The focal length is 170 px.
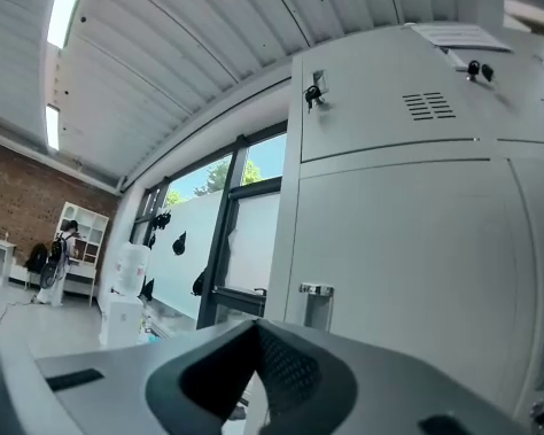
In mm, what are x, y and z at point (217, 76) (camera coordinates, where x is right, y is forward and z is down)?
(-480, 1370, -1352)

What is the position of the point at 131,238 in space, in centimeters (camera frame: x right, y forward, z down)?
(-266.4, 267.8, 34.5)

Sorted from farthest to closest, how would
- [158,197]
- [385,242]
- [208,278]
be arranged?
[158,197] → [208,278] → [385,242]

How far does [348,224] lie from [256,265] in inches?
39.62

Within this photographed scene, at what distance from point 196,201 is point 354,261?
1.911 m

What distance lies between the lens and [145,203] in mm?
2960

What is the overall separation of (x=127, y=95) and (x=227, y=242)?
6.827ft

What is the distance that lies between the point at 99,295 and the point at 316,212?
429.2 cm

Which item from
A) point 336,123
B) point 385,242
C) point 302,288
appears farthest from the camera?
point 336,123

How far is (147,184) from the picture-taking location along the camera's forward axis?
281.4 centimetres

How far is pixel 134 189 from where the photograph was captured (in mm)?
2826

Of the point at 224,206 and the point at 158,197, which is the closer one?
the point at 224,206

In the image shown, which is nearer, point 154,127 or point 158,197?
point 154,127

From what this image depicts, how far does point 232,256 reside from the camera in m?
1.274

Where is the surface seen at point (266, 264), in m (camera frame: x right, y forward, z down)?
(-0.031, 1.091, 0.303)

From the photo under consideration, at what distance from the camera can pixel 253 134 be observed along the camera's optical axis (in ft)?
5.533

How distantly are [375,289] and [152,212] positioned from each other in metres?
2.942

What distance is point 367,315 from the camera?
0.486 ft

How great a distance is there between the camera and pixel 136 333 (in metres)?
0.993

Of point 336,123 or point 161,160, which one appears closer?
point 336,123

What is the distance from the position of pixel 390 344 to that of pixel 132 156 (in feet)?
12.196

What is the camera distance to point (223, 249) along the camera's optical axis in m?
1.286

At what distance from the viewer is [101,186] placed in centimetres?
277.6
